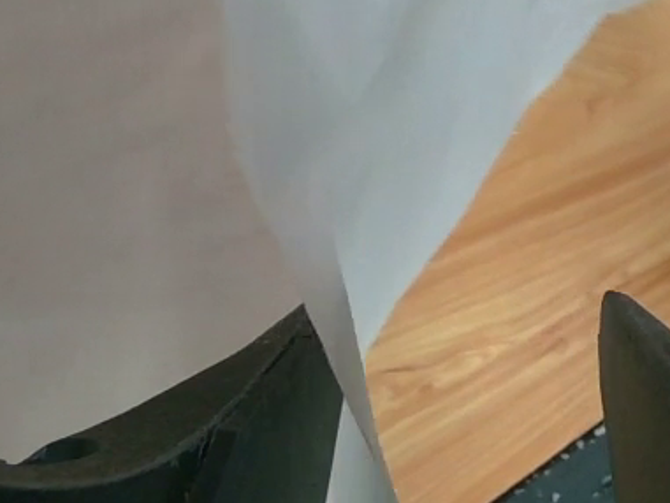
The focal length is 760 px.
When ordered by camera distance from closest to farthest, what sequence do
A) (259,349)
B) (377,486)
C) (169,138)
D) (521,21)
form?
(259,349) → (169,138) → (521,21) → (377,486)

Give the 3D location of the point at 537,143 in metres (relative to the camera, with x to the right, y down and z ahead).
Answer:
(0.077, -0.041, 0.281)

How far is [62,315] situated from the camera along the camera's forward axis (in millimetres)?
208

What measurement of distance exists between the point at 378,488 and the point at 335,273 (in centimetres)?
9.1

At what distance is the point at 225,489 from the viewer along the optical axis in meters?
0.081

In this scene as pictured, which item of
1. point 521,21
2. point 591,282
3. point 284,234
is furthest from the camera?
point 591,282

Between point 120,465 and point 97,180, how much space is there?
0.140 meters

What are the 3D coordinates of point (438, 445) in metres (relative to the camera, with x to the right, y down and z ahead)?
(0.041, 0.076, 0.299)

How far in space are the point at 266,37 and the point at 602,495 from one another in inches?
11.24

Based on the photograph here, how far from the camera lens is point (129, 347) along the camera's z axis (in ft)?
0.719

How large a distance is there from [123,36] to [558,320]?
0.688 feet

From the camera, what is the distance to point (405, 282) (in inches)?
10.43

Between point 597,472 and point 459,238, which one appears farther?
point 597,472

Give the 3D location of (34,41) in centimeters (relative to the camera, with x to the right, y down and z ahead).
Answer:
(-6.7, -4.8, 18.5)

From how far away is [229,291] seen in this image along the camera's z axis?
23.0 cm

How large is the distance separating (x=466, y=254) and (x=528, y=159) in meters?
0.044

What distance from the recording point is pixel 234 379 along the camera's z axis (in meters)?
0.101

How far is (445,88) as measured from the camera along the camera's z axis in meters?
0.249

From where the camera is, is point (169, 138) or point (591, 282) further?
point (591, 282)

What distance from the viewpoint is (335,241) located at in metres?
0.243

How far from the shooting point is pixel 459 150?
0.260 m
